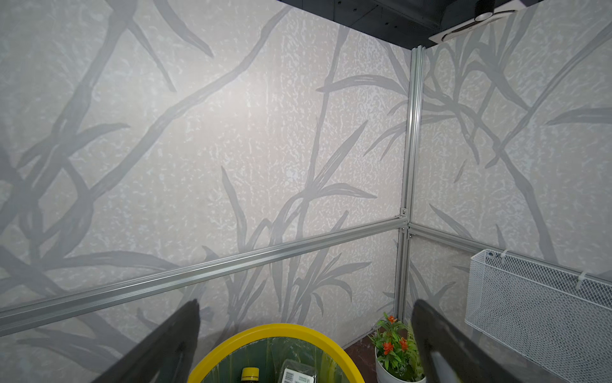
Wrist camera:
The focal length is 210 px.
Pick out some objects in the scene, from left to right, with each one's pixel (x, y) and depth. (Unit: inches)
- green bin yellow rim: [243, 339]; 15.7 in
- potted plant: [398, 360]; 21.0 in

